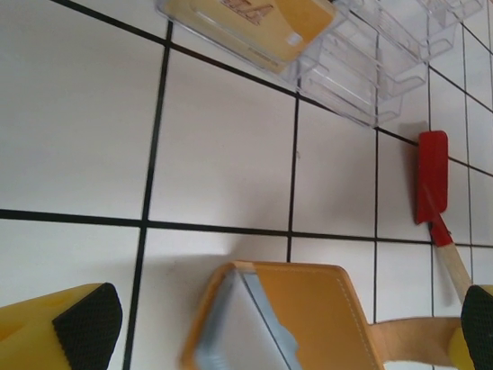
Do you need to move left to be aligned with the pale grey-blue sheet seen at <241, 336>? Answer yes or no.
yes
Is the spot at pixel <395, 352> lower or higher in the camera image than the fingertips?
lower
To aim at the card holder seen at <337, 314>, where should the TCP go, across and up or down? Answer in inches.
right by 0.9 inches and down by 2.6 inches
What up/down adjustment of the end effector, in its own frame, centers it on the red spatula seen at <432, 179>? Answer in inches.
down by 3.8 inches
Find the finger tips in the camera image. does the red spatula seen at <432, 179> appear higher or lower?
higher
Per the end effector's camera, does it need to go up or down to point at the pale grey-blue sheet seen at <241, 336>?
down
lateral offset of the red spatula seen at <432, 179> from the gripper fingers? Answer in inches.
right by 5.8 inches
